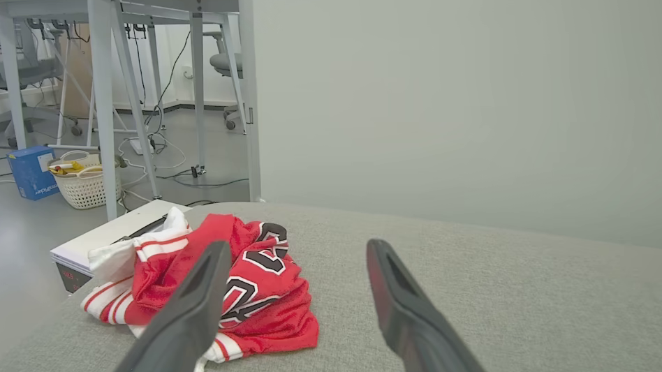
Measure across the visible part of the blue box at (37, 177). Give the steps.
Actual span: about 21.2 cm
Opposite edges: (28, 147), (43, 197)
Apparent span = sqrt((43 - 28)^2 + (197 - 147)^2) = 52 px
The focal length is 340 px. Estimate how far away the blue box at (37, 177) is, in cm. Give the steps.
Depth = focal length * actual span / apparent span = 340 * 21.2 / 52 = 138.6 cm
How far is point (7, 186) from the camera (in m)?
1.647
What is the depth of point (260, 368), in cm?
25.8
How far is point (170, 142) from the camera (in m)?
2.237
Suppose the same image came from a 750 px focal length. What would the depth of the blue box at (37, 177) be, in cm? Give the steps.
Depth = focal length * actual span / apparent span = 750 * 21.2 / 52 = 305.8 cm
